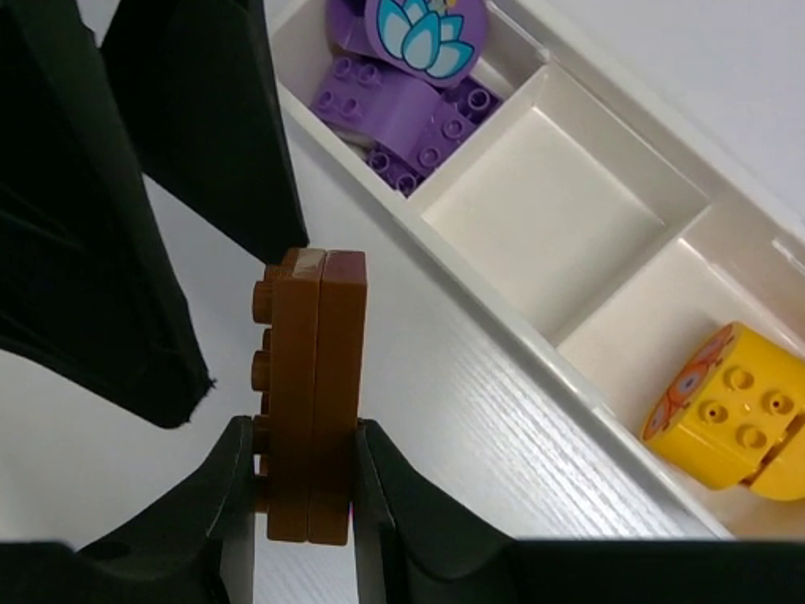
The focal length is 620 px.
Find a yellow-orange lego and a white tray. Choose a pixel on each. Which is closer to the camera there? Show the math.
Yellow-orange lego: at (729, 419), depth ~ 23.5 cm
White tray: at (589, 230), depth ~ 28.2 cm
Depths: 23.5 < 28.2
Closer: yellow-orange lego
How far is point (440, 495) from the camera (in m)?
0.095
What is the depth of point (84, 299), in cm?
10.0
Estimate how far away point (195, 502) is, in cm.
9.3
